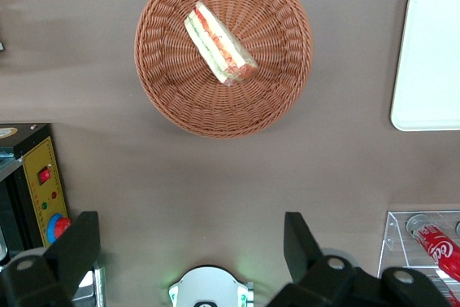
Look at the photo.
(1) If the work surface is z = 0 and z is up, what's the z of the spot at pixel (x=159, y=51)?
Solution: Relative to the work surface, the height of the spot at pixel (x=159, y=51) is 0.7 inches.
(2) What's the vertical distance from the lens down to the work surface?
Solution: The camera is 22.8 inches above the work surface.
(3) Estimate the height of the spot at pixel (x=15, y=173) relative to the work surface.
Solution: Measured up from the work surface, the spot at pixel (x=15, y=173) is at 5.0 inches.
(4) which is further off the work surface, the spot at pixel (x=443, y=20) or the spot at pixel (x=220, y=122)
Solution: Of the spot at pixel (x=443, y=20) and the spot at pixel (x=220, y=122), the spot at pixel (x=220, y=122) is higher.
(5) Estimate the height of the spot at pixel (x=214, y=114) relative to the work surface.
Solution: Measured up from the work surface, the spot at pixel (x=214, y=114) is at 0.8 inches.
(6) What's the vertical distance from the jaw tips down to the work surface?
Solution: The fingertips are 17.4 inches off the work surface.
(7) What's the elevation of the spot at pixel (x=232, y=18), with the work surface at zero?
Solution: The spot at pixel (x=232, y=18) is 0.8 inches above the work surface.
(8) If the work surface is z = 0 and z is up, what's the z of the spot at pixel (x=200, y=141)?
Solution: The spot at pixel (x=200, y=141) is 0.0 inches above the work surface.
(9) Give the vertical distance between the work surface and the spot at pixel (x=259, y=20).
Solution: Measured up from the work surface, the spot at pixel (x=259, y=20) is at 0.6 inches.
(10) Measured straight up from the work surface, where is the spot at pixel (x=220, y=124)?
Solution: Relative to the work surface, the height of the spot at pixel (x=220, y=124) is 1.5 inches.
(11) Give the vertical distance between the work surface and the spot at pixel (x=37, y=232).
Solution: Relative to the work surface, the height of the spot at pixel (x=37, y=232) is 4.5 inches.
